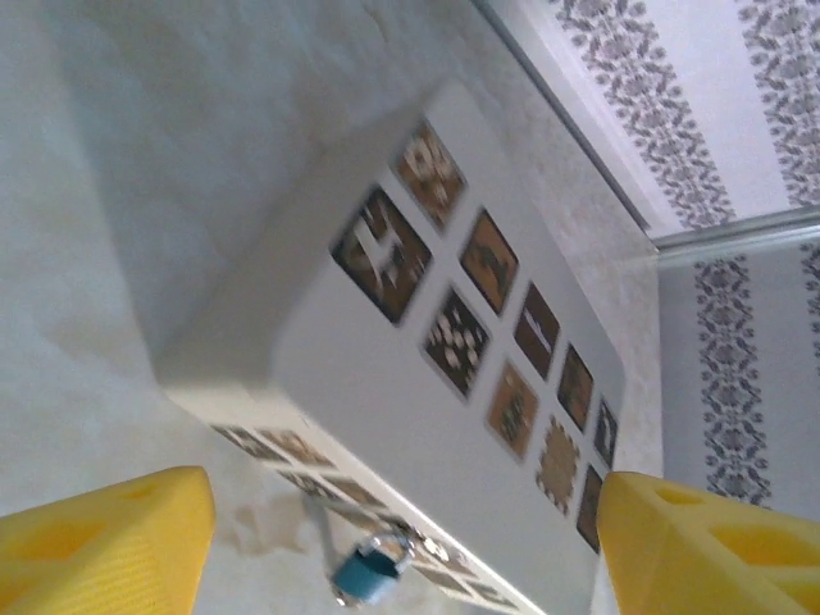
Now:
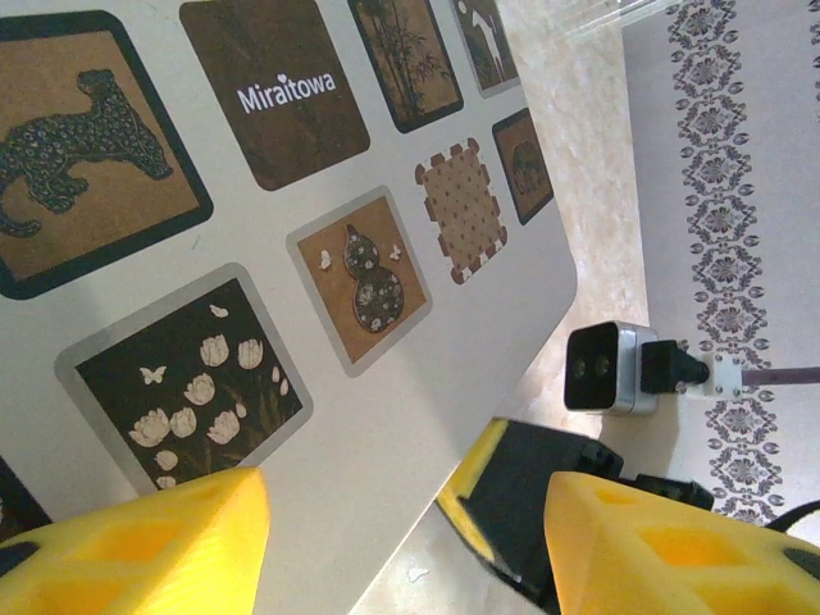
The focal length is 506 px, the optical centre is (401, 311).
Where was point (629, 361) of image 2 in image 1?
hidden
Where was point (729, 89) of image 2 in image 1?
[743, 332]
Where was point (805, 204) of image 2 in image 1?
[808, 440]
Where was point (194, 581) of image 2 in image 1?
on the gripper
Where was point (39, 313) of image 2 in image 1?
[401, 336]
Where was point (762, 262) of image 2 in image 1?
[772, 484]
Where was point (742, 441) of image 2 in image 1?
out of view
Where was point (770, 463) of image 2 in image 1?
out of view
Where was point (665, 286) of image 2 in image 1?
hidden
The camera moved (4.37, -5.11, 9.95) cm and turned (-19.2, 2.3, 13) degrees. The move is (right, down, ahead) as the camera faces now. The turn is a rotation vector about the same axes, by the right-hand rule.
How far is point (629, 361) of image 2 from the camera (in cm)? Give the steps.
Same point in image 1: hidden, so can't triangulate
Depth by eye ~ 22.2 cm
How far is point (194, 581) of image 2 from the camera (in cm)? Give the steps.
Same point in image 1: it moves with the camera, so can't triangulate
Depth by eye ~ 6.4 cm
